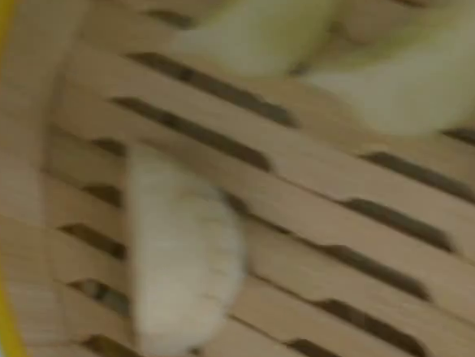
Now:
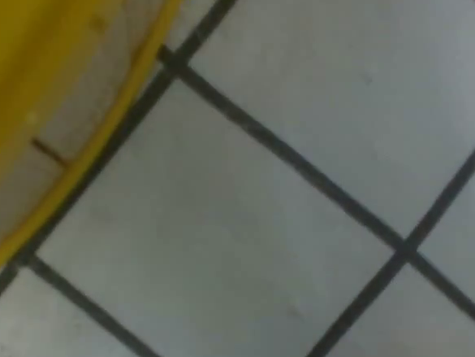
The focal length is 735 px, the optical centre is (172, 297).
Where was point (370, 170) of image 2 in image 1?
out of view
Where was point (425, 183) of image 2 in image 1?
out of view
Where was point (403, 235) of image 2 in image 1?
out of view
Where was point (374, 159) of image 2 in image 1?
out of view
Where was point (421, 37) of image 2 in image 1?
out of view
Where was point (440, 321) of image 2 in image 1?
out of view
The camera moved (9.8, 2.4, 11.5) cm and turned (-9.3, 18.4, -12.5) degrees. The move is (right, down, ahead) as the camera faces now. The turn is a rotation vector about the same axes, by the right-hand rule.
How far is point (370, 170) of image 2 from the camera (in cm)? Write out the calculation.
Match in image 1: out of view, so can't triangulate
Depth by eye ≈ 13.1 cm
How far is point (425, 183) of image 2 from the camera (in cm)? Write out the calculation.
Match in image 1: out of view, so can't triangulate
Depth by eye ≈ 13.2 cm
